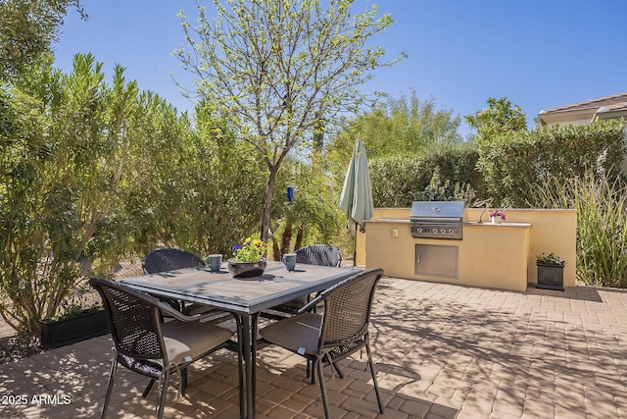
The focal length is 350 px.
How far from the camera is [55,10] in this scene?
3238 millimetres

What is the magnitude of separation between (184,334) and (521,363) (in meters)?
2.87

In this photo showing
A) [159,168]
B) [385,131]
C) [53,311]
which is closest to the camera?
[53,311]

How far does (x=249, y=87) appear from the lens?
564 cm

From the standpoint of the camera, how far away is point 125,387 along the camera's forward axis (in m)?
2.75

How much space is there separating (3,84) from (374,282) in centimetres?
374

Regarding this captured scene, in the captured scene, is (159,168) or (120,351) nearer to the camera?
(120,351)

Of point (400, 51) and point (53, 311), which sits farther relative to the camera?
point (400, 51)

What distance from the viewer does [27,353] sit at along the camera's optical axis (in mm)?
3398

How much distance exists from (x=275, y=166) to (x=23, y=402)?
4354 mm

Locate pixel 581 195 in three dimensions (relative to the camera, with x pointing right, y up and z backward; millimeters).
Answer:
(4998, 256, -6602)

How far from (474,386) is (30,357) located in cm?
390

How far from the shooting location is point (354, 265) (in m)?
7.66

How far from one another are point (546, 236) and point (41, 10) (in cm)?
755

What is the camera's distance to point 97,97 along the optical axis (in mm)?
3725

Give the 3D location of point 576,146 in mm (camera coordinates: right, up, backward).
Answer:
(5583, 1331, -7512)

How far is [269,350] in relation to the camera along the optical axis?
3.51 meters

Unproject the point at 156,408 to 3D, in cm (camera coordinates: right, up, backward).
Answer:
(-109, -138, -245)

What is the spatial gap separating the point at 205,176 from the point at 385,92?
3302 millimetres

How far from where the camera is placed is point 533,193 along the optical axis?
7.70m

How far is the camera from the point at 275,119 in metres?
5.87

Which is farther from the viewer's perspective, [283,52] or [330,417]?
[283,52]

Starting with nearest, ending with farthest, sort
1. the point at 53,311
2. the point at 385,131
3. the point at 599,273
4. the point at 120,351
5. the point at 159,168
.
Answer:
the point at 120,351 → the point at 53,311 → the point at 159,168 → the point at 599,273 → the point at 385,131
